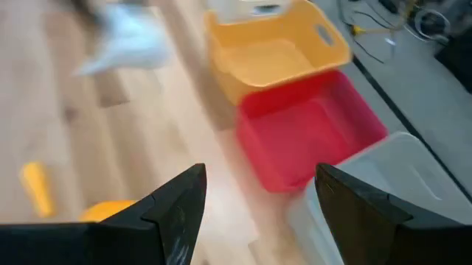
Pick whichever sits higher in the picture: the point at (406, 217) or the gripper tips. the gripper tips
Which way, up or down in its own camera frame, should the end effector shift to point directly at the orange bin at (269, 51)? up
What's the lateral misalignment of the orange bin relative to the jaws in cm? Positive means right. +4.3
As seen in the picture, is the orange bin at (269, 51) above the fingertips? yes
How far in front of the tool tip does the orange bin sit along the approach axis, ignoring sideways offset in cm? 36.4
